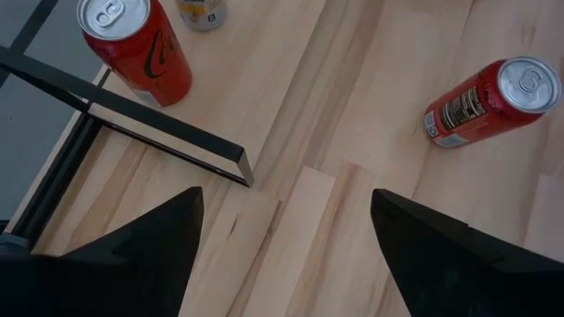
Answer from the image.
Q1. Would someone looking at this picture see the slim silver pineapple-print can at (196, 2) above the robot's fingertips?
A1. Yes.

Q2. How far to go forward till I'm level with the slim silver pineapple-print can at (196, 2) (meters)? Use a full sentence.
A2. The axial distance from the jaws to the slim silver pineapple-print can at (196, 2) is 0.243 meters.

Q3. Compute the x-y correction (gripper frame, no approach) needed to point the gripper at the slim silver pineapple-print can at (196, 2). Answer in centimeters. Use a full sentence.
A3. The gripper should go 8.4 centimeters to the left and 9.5 centimeters up.

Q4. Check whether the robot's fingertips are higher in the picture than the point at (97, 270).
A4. Yes.

